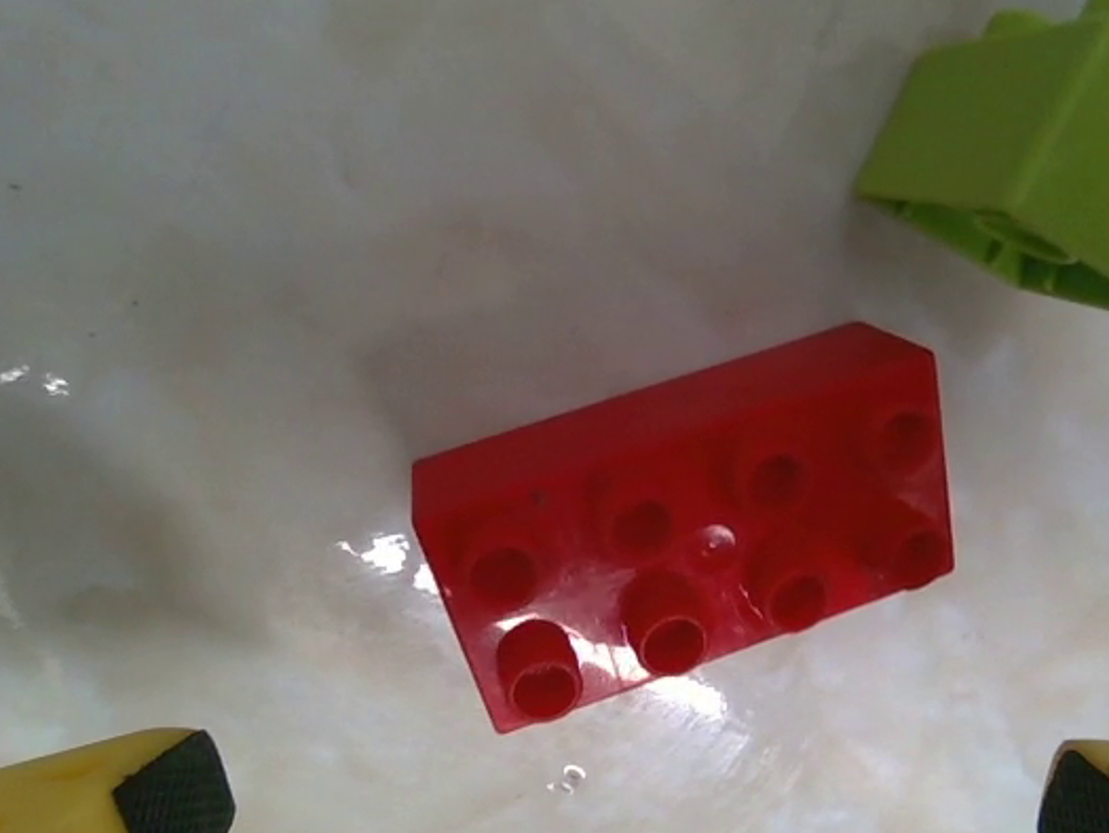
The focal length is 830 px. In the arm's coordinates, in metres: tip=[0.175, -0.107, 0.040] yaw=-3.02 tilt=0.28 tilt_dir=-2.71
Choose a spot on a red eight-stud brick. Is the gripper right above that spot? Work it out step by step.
Red eight-stud brick: at (691, 519)
Spot straight below the gripper: (605, 710)
Error right in the picture ≈ 0.010 m
Error up in the picture ≈ 0.025 m
Picture right, in the arm's axes = (cos(yaw), sin(yaw)) = (cos(-3.02), sin(-3.02)) = (-0.993, -0.121)
Picture up, in the arm's axes = (-sin(yaw), cos(yaw)) = (0.121, -0.993)
Move = error right * picture right + error up * picture up = 0.010 * (-0.993, -0.121) + 0.025 * (0.121, -0.993) = (-0.007, -0.026) m
Goal = tip + move = (0.175, -0.107) + (-0.007, -0.026) = (0.168, -0.133) m
Distance to move = sqrt((-0.007)^2 + (-0.026)^2) = 0.027 m
Lined up (within 0.02 m)? 0.027 >= 0.02, so no
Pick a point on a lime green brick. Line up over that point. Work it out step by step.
Lime green brick: at (1082, 149)
Spot straight below the gripper: (605, 710)
Error right in the picture ≈ 0.043 m
Error up in the picture ≈ 0.066 m
Picture right, in the arm's axes = (cos(yaw), sin(yaw)) = (cos(-3.02), sin(-3.02)) = (-0.993, -0.121)
Picture up, in the arm's axes = (-sin(yaw), cos(yaw)) = (0.121, -0.993)
Move = error right * picture right + error up * picture up = 0.043 * (-0.993, -0.121) + 0.066 * (0.121, -0.993) = (-0.035, -0.071) m
Goal = tip + move = (0.175, -0.107) + (-0.035, -0.071) = (0.140, -0.178) m
Distance to move = sqrt((-0.035)^2 + (-0.071)^2) = 0.079 m
Lined up to begin with (within 0.02 m)? 0.079 >= 0.02, so no
